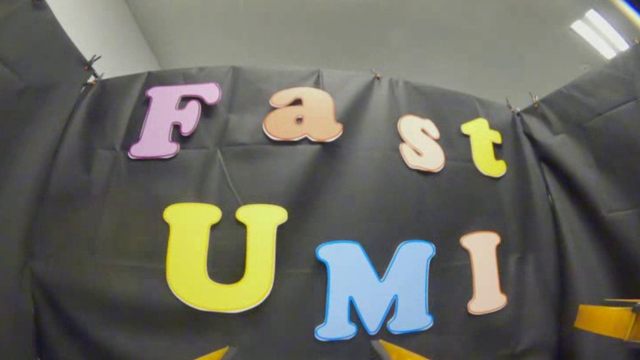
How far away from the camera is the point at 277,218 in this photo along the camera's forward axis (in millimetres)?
780

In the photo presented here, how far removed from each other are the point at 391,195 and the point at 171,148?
0.735 metres

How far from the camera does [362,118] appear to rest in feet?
3.245

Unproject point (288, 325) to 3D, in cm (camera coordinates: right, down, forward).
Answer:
(-8.0, 43.7, 65.5)

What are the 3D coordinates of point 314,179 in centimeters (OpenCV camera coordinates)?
(-1.6, -0.4, 85.6)

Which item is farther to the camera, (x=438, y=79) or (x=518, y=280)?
(x=438, y=79)

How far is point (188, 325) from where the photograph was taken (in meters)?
0.589

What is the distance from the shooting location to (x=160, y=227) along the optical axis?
706mm

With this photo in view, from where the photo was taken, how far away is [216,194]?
0.791m

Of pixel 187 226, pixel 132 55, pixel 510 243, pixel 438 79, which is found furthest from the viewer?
pixel 438 79

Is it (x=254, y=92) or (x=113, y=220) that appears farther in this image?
(x=254, y=92)

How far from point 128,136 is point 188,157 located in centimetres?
27.3

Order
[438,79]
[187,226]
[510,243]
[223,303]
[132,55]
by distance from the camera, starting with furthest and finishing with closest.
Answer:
[438,79] → [132,55] → [510,243] → [187,226] → [223,303]

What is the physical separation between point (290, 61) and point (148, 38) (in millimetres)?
1372

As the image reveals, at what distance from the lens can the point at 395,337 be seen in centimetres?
67.9

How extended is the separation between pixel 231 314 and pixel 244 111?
29.31 inches

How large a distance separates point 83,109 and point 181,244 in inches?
31.63

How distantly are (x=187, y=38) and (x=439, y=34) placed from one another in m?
2.126

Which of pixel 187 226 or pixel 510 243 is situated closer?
pixel 187 226

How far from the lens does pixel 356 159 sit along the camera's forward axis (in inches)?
35.71

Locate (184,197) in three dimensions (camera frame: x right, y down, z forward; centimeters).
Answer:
(-40.2, 4.9, 76.9)

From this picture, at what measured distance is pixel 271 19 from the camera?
193.8 cm

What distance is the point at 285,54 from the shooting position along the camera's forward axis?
227.5 centimetres
